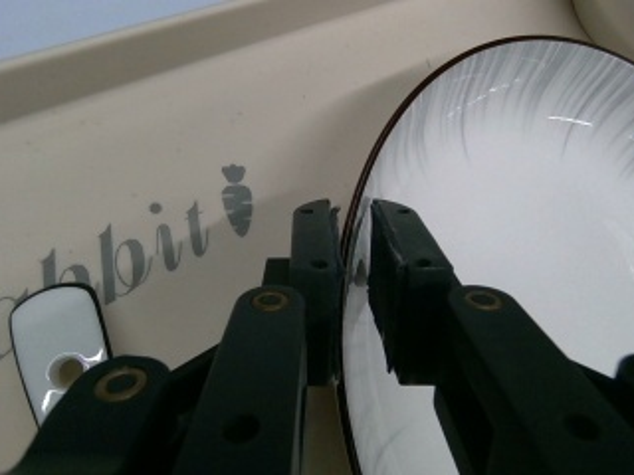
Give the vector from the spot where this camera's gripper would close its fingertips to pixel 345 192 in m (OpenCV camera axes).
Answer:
(-0.003, -0.015, 0.019)

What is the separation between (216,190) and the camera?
0.382ft

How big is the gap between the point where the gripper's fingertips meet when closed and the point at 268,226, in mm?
27

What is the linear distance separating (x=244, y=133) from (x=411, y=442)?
9.2cm

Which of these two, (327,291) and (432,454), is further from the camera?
(432,454)

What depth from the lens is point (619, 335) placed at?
0.153 metres

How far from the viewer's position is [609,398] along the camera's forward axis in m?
0.060

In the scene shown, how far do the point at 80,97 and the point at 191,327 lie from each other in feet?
0.209

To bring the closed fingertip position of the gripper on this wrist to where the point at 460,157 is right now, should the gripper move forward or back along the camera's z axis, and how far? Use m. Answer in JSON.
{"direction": "forward", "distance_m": 0.019}

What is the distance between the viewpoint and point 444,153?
0.413ft

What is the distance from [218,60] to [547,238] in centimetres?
12.3

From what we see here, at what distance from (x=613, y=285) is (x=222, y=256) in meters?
0.143

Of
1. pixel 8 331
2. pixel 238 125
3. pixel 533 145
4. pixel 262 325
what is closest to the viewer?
pixel 262 325

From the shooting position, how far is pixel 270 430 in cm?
4.8

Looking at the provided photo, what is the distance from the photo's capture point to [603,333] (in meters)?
0.151

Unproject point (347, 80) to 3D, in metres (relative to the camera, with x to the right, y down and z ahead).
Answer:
(0.010, -0.051, 0.139)

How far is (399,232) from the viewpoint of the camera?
86 millimetres

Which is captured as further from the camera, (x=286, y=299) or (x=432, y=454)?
(x=432, y=454)

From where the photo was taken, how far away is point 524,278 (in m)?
0.141

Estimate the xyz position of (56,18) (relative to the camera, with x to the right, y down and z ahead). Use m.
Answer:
(-0.069, -0.058, 0.114)

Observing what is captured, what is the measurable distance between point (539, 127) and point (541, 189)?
2.1 centimetres

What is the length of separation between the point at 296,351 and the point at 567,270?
0.130 meters

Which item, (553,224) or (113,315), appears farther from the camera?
(553,224)

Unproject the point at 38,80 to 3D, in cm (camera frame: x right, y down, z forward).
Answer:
(-6.4, -3.6, 9.9)

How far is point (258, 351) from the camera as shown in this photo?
0.061 meters

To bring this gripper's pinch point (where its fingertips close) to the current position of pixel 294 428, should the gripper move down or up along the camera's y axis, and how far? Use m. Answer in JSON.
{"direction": "down", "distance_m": 0.020}

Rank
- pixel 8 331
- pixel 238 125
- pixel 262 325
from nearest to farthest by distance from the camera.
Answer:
pixel 262 325
pixel 8 331
pixel 238 125
